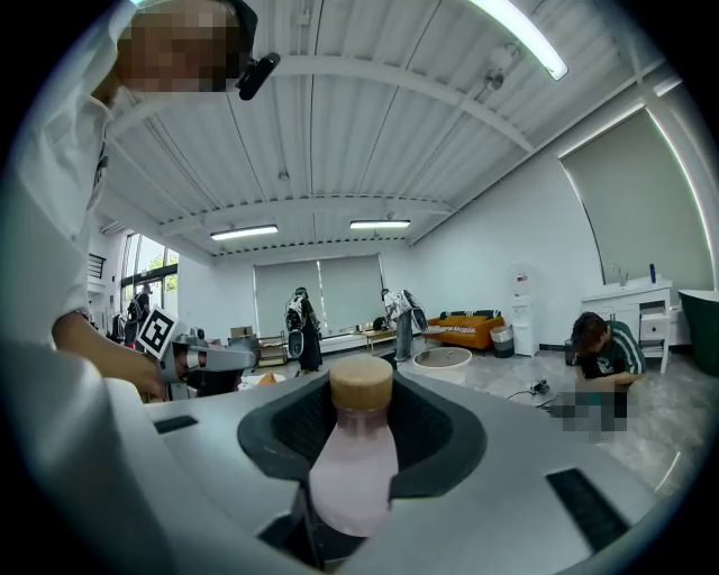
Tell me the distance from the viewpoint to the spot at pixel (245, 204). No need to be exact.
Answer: 227 cm
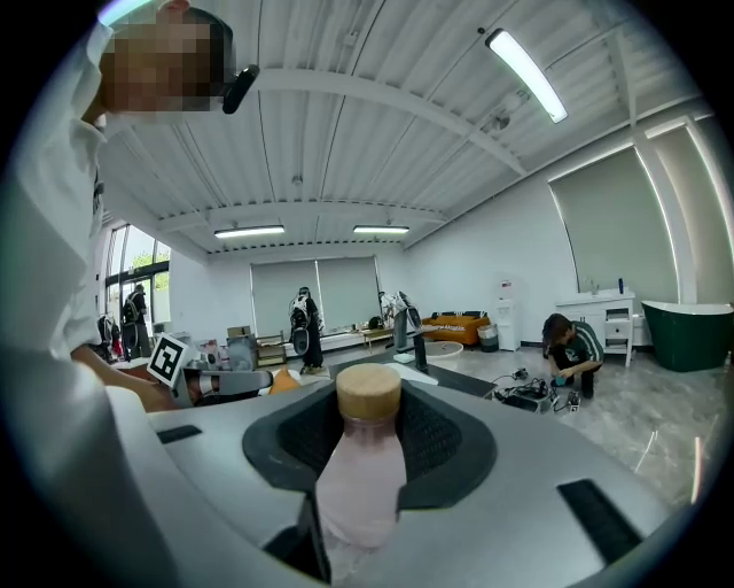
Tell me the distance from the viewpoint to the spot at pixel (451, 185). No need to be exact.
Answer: 258 cm
